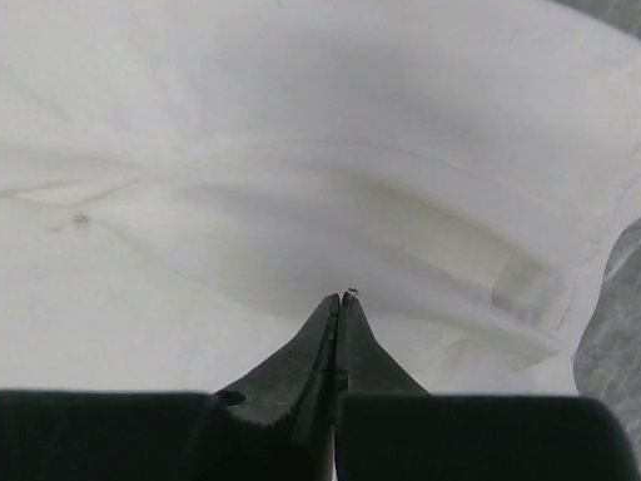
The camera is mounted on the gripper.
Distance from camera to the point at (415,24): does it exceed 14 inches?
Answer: no
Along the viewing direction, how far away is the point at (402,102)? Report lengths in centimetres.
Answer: The depth is 19.2 centimetres.
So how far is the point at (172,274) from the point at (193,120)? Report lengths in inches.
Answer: They're about 2.2 inches apart.
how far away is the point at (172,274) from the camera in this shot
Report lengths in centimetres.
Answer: I'd estimate 18.5 centimetres.
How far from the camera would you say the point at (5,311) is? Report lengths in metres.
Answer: Maybe 0.170 metres.
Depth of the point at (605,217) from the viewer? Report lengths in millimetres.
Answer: That's 220 millimetres.
